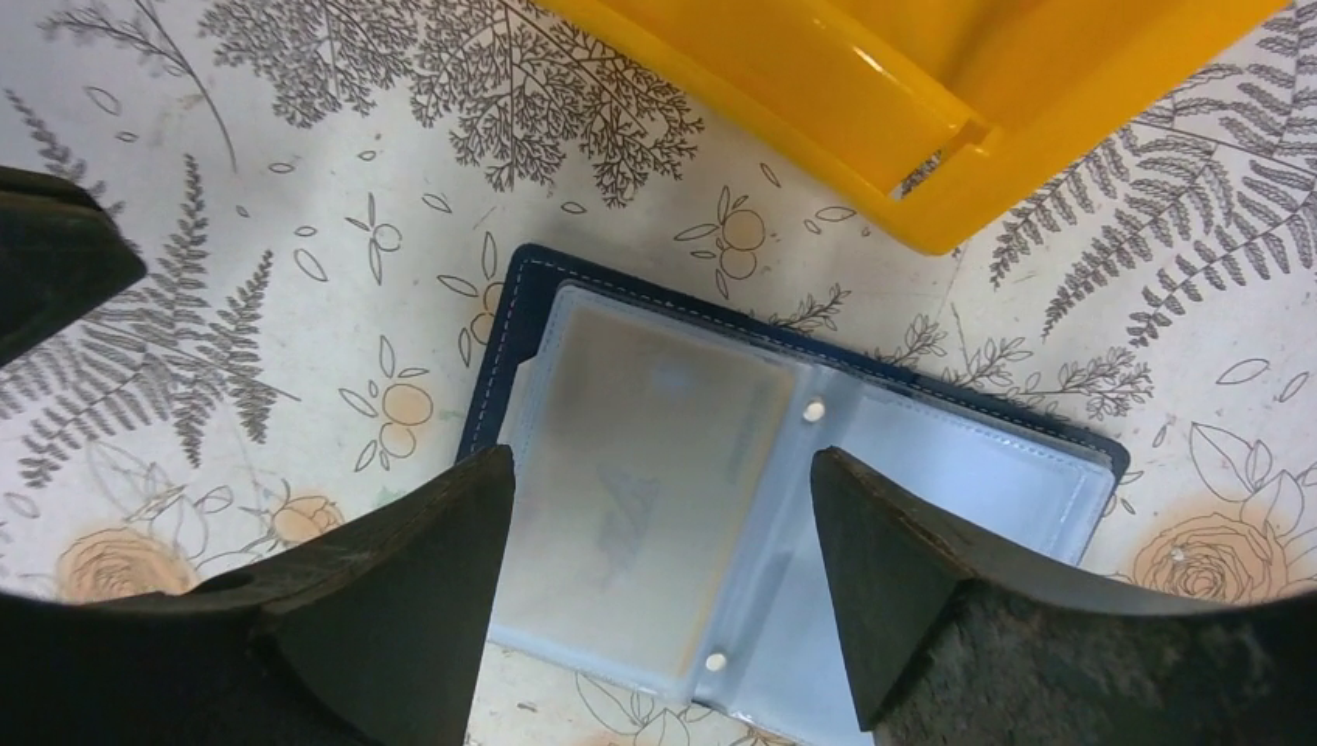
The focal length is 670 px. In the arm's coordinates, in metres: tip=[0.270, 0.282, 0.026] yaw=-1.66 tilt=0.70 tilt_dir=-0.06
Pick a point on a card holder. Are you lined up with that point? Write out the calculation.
Card holder: at (665, 411)
Where the gripper would land if lowered vertically: (664, 437)
Error right in the image ≈ 0.000 m
Error up in the image ≈ 0.007 m
Image right, in the arm's axes = (cos(yaw), sin(yaw)) = (cos(-1.66), sin(-1.66)) = (-0.089, -0.996)
Image up, in the arm's axes = (-sin(yaw), cos(yaw)) = (0.996, -0.089)
Move = error right × image right + error up × image up = 0.000 × (-0.089, -0.996) + 0.007 × (0.996, -0.089) = (0.007, -0.001) m
Target = tip + move = (0.270, 0.282) + (0.007, -0.001) = (0.277, 0.281) m
Length of the move = √(0.007² + (-0.001)²) = 0.007 m
Lined up (within 0.02 m)? 0.007 < 0.02, so yes
